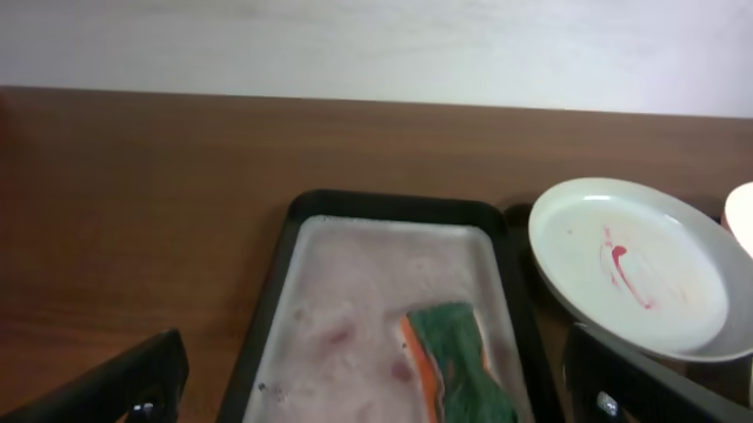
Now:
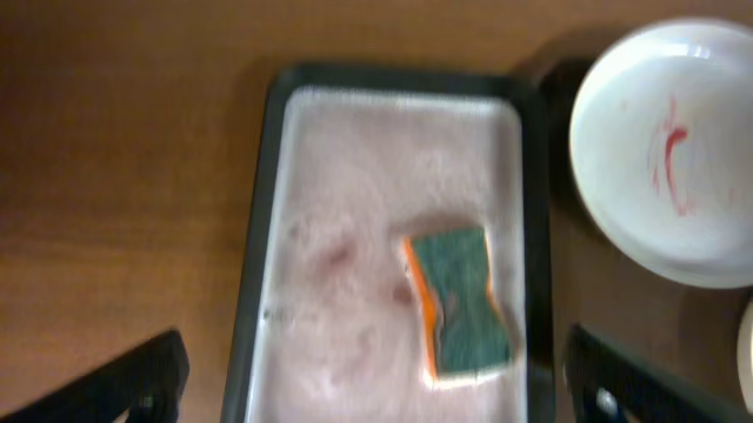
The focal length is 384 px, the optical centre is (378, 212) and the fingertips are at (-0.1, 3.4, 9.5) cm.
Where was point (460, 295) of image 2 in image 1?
[457, 358]
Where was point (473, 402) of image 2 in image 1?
out of view
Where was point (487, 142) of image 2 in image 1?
[466, 254]
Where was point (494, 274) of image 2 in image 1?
[489, 354]
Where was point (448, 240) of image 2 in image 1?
[441, 312]
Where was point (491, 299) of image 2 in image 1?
[489, 373]
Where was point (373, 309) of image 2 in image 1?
[372, 385]
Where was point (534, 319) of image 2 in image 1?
[536, 391]
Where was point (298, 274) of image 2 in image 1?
[298, 351]
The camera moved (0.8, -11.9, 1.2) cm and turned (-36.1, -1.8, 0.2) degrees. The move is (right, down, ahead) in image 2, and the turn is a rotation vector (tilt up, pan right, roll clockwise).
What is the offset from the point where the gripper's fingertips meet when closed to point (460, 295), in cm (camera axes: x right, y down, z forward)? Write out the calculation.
Same point in image 1: (457, 358)
Lens distortion: small
Without the rotation = (457, 358) rotated by (36.1, 1.8, -0.2) degrees = (467, 107)
Shift in y = 107 - 295 = -188 px
Pixels from centre = 107 - 212 = -105 px
Depth = (focal length * move down - pixels from centre * move ahead) / shift = (384 * (-11.9) - (-105) * 1.2) / (-188) = (-4569.6 - (-126)) / (-188) = -4443.6 / (-188) = 23.6 cm
Right of the camera = (x - centre x) * depth / focal length = (460 - 378) * 23.6 / 384 = 5.0 cm
Down from the camera = (y - centre y) * depth / focal length = (295 - 212) * 23.6 / 384 = 5.1 cm
From the fingertips = (right, down, depth) - fingertips = (5.0, 5.1, 23.6) - (-0.1, 3.4, 9.5) = (5.1, 1.7, 14.1) cm
Is that point where the fingertips would close? no
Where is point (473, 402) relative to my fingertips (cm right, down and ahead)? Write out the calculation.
Same point in image 1: out of view, so can't triangulate
Depth ~ 23.9 cm
Right of the camera ~ 6.0 cm
Down from the camera ~ 12.0 cm
From the fingertips = (right, down, depth) - fingertips = (6.0, 12.0, 23.9) - (-0.1, 3.4, 9.5) = (6.1, 8.6, 14.4) cm
Is that point where the fingertips would close? no
